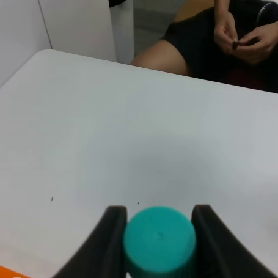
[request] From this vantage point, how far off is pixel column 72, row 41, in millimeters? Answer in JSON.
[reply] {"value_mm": 900}
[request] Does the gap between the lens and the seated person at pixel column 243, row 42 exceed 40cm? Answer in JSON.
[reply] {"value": true}
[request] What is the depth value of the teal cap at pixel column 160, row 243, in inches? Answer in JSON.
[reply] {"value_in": 3.7}
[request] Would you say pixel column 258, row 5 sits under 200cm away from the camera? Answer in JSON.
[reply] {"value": true}
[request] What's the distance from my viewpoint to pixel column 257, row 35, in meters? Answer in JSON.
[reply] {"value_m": 0.832}
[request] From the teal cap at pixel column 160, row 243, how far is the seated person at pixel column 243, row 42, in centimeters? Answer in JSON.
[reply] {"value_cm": 82.6}
